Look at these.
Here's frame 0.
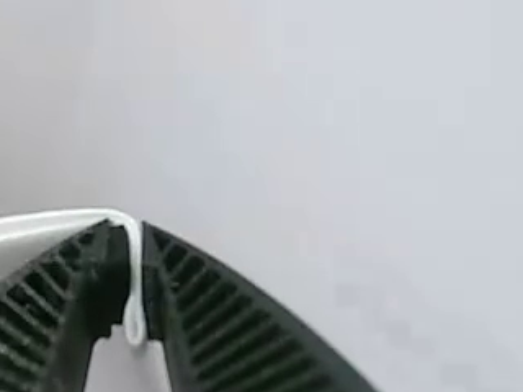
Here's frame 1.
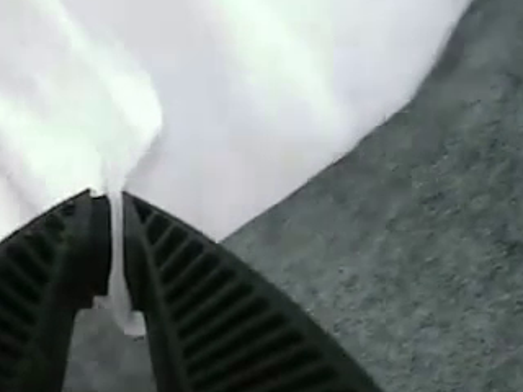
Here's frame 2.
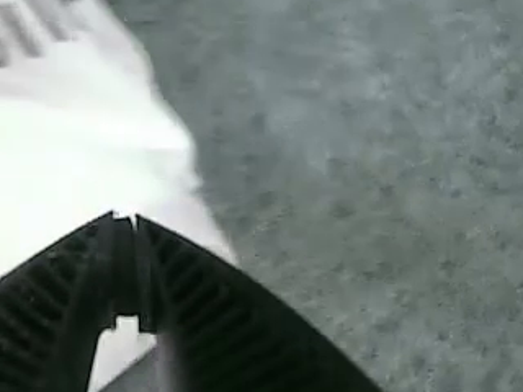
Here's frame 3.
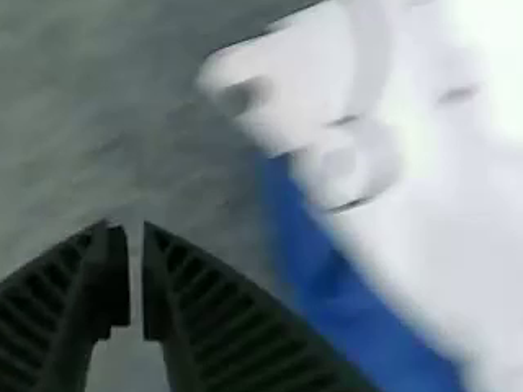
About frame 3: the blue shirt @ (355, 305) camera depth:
247 mm
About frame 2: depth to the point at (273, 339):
100 mm
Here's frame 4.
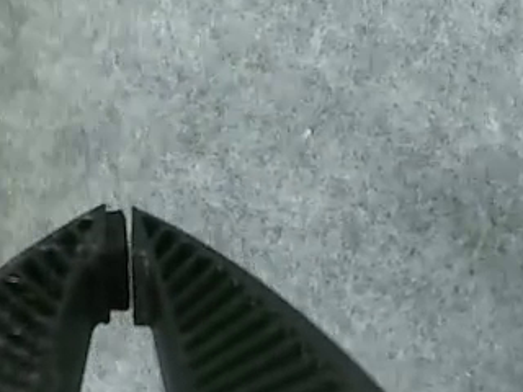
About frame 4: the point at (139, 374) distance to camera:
216 mm
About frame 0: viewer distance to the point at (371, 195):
542 mm
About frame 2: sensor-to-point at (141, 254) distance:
120 mm
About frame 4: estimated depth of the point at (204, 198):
217 mm
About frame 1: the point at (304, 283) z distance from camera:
225 mm
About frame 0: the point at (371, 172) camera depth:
543 mm
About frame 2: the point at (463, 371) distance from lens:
228 mm
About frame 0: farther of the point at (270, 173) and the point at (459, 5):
The point at (270, 173)
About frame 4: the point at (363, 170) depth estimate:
217 mm
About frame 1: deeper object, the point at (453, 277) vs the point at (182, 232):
The point at (453, 277)
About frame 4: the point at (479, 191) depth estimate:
217 mm
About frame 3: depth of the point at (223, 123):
273 mm
